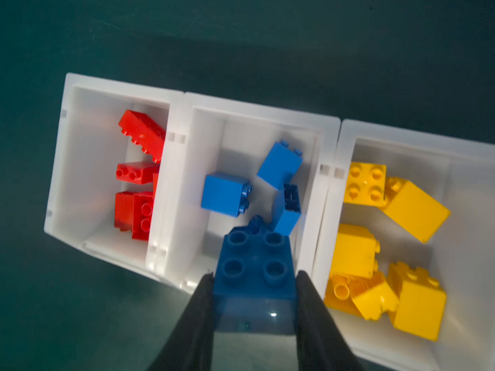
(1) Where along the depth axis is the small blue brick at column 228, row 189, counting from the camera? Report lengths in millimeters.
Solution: Roughly 221 millimeters
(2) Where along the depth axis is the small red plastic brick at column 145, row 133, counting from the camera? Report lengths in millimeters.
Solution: Roughly 240 millimeters
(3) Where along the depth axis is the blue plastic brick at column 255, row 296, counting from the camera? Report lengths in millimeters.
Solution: Roughly 82 millimeters
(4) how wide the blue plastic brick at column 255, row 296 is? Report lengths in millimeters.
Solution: Roughly 30 millimeters
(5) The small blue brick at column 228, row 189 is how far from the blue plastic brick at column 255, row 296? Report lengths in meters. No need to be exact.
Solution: Roughly 0.14 meters
